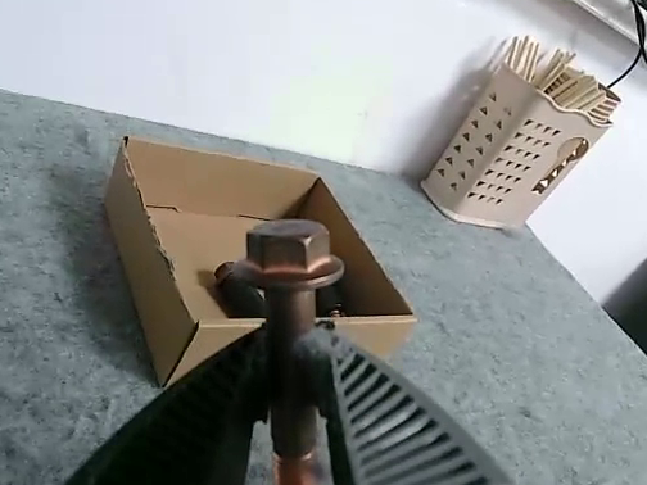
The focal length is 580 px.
### If I'm looking through this camera, how far away is the surface at <506, 293>?
[A] 54.8 cm
[B] 37.5 cm
[A]

### For the surface at <619, 175> and the surface at <22, 312>, how much farther from the camera is the first?
[A] 33.8 cm
[B] 53.8 cm
[B]

### Distance of the copper-coloured bolt near <294, 254> from the lens?
[A] 3.8 cm
[B] 17.4 cm
[C] 6.3 cm
[D] 10.5 cm
[D]

### Is the surface at <114, 81> less than 59 cm out from the lens?
[A] Yes
[B] No
[A]

### distance camera the surface at <141, 467>
[A] 23.8 cm
[B] 8.8 cm
[C] 5.3 cm
[D] 14.4 cm
[B]

### i need the depth for the surface at <226, 162>
[A] 39.0 cm
[B] 22.2 cm
[A]

